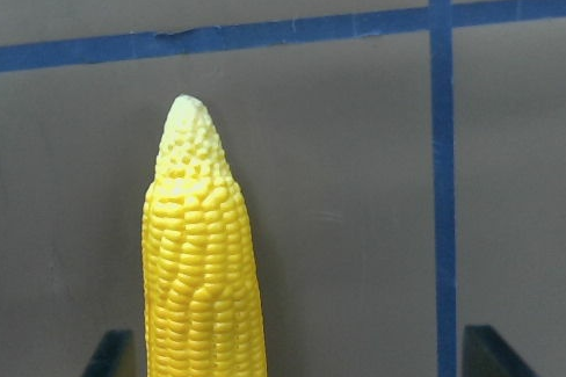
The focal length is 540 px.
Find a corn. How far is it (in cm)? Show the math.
Pixel: (207, 367)
Endpoints: (144, 264), (253, 258)
Span in pixels = √((253 − 144)² + (264 − 258)²) = 109 px
Real span ≈ 4.1 cm
Depth = focal length × real span ÷ span in pixels = 540 × 4.1 ÷ 109 = 20.3 cm
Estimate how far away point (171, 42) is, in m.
0.216
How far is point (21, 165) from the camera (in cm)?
22.0
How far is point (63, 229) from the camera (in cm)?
22.8
